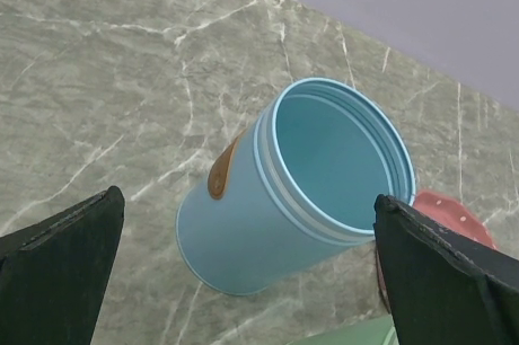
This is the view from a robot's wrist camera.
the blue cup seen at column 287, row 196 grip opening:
94 millimeters
